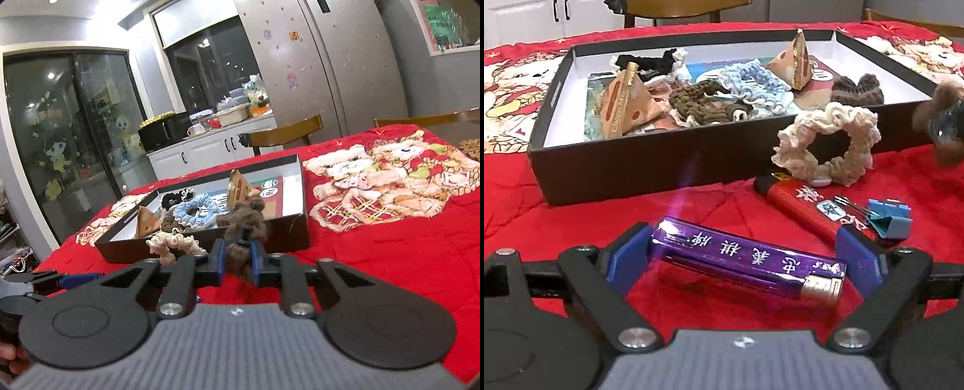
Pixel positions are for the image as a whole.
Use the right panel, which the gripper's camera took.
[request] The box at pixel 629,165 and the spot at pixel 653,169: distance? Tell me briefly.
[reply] Looks like 1.4 cm.
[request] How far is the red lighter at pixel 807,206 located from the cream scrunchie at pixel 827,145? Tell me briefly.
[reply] approx 4.9 cm
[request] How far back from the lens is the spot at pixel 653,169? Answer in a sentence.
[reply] The depth is 21.1 cm.
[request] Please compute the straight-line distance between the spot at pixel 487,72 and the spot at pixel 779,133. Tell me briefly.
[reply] Approximately 42.9 cm.
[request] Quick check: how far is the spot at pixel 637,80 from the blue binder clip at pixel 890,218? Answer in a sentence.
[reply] My estimate is 19.7 cm.
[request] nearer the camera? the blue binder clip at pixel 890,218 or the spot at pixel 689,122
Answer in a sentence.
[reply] It looks like the blue binder clip at pixel 890,218 is nearer.
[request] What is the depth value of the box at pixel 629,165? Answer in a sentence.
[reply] That's 20.6 cm.
